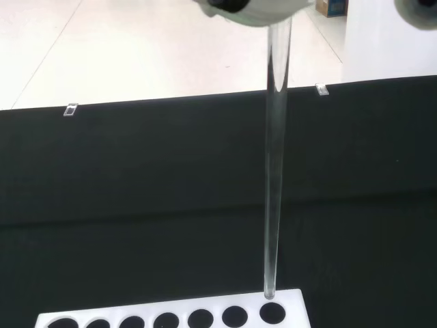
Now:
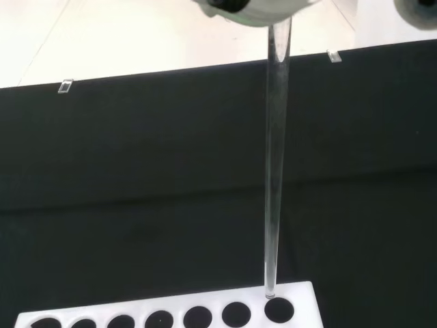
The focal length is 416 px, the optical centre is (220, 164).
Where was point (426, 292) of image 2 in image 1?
[403, 304]
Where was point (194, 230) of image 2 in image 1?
[193, 246]
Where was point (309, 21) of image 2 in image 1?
[299, 53]
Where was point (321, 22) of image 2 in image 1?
[311, 55]
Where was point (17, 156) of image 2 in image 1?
[25, 174]
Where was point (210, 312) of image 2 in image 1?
[212, 314]
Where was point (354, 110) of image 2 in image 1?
[340, 139]
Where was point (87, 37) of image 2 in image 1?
[83, 61]
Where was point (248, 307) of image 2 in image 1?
[245, 311]
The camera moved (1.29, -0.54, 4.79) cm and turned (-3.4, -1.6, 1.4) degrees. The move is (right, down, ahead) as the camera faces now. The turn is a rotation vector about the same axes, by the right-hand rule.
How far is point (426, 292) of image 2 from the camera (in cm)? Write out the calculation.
Same point in image 1: (403, 304)
Lens distortion: small
Without the rotation = (403, 304) rotated by (3.4, 1.6, -1.4) degrees = (417, 274)
Shift in y = 274 - 292 = -18 px
Pixels from centre = 274 - 164 = 110 px
Depth = (focal length * move down - pixels from centre * move ahead) / shift = (416 * (-0.54) - 110 * 4.79) / (-18) = (-224.64 - 526.9) / (-18) = -751.54 / (-18) = 41.8 cm
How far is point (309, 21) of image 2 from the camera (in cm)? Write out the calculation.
Same point in image 1: (299, 53)
Lens distortion: small
Without the rotation = (299, 53) rotated by (3.4, 1.6, -1.4) degrees = (310, 23)
Shift in y = 23 - 21 = 2 px, too small to triangulate
Depth by eye ~ 285.4 cm
